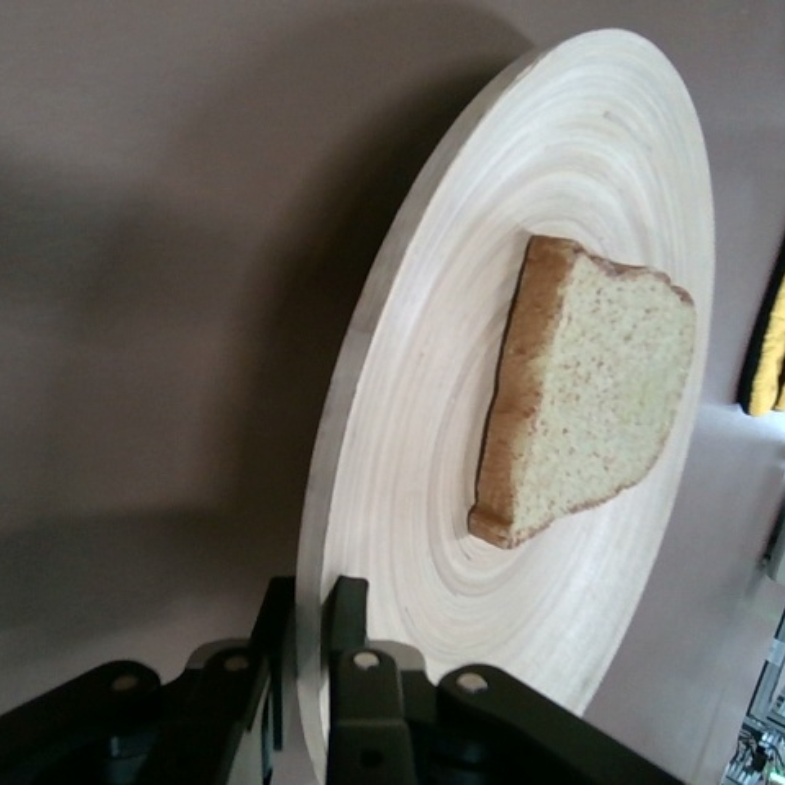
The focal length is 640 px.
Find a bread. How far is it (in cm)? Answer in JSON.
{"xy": [586, 394], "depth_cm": 25.0}
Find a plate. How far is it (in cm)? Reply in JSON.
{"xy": [596, 182], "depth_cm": 23.0}
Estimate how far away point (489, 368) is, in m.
0.228
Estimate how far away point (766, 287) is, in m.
0.583
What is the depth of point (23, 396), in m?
0.140
